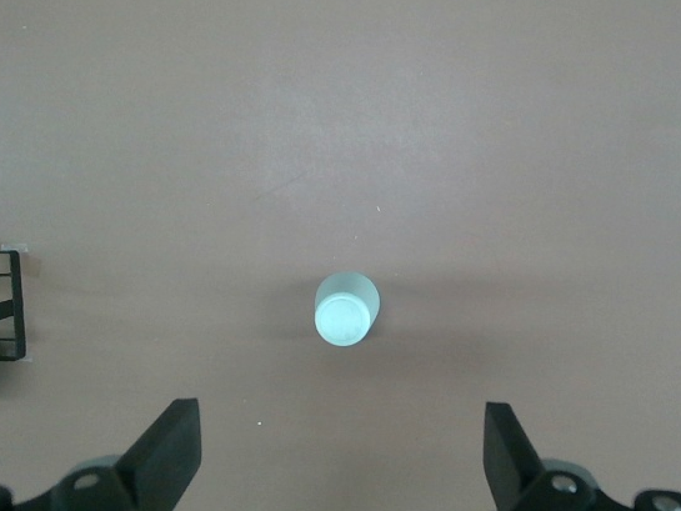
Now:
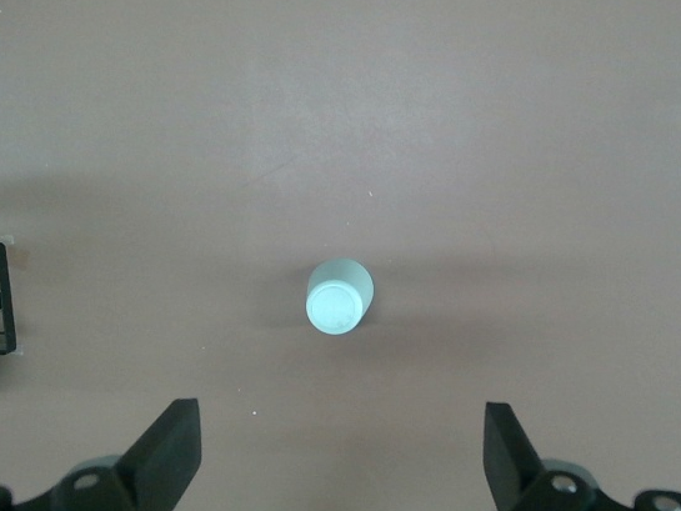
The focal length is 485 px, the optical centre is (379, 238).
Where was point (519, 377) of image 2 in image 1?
[521, 392]
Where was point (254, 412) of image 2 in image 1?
[259, 423]
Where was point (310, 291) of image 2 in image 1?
[318, 303]
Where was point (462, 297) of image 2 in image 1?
[467, 312]
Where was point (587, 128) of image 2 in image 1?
[590, 148]
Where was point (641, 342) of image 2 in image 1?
[641, 359]
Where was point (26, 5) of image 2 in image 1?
[50, 21]
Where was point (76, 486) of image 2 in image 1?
on the gripper
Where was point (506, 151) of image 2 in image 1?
[511, 170]
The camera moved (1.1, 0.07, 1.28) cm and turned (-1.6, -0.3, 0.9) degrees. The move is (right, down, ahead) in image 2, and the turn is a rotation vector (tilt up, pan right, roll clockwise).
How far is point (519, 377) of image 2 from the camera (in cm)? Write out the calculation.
Match in image 1: (521, 392)
Lens distortion: small
Without the rotation = (521, 392) rotated by (1.6, 0.3, -0.9) degrees = (525, 375)
Shift in x = 525 - 519 = 6 px, too small to triangulate
Depth by eye ≈ 57.8 cm
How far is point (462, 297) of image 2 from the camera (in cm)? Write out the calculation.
Match in image 1: (467, 312)
Lens distortion: small
Without the rotation = (467, 312) rotated by (1.6, 0.3, -0.9) degrees = (470, 297)
Shift in x = 470 - 462 = 8 px, too small to triangulate
Depth by eye ≈ 56.6 cm
